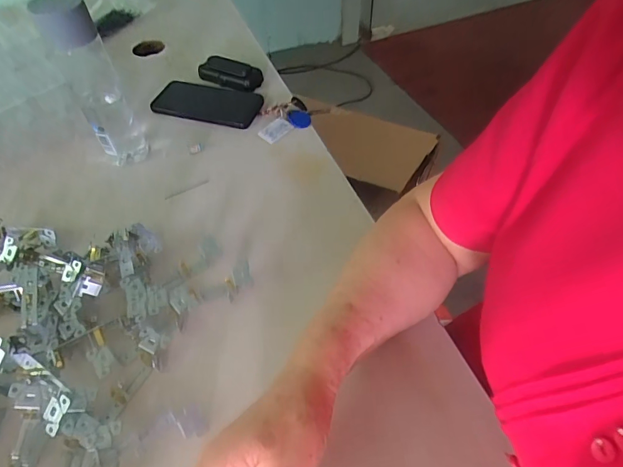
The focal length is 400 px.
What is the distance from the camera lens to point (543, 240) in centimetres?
25.2

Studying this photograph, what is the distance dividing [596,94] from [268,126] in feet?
1.441

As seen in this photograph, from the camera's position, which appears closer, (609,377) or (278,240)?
(609,377)

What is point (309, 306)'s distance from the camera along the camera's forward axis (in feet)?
1.334

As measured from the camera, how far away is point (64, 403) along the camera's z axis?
0.311 meters

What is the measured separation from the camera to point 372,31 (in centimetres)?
267.2

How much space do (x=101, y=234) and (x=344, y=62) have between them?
2.413 m

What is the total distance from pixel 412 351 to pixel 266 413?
0.167 metres

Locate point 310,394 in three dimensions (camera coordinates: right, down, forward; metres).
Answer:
(-0.001, 0.107, 0.264)

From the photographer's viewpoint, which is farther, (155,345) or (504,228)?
(155,345)

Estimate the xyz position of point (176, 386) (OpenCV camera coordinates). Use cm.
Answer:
(-12.4, 14.1, 36.3)

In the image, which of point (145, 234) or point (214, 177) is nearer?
point (145, 234)

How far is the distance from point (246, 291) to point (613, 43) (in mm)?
339

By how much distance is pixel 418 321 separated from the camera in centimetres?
38.2

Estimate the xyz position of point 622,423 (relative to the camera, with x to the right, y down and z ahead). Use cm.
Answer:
(16.1, 9.9, 20.9)

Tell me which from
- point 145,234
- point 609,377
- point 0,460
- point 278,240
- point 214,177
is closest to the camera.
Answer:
point 609,377

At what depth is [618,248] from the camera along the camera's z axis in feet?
0.696

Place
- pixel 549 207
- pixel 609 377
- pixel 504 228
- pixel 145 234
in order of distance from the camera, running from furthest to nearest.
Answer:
1. pixel 145 234
2. pixel 504 228
3. pixel 549 207
4. pixel 609 377

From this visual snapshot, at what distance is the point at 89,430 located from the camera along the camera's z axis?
0.323 m

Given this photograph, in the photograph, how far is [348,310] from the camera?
0.320m

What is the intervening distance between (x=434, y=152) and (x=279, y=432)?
988 millimetres

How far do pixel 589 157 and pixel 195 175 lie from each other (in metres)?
0.429

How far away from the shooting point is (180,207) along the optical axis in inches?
20.02
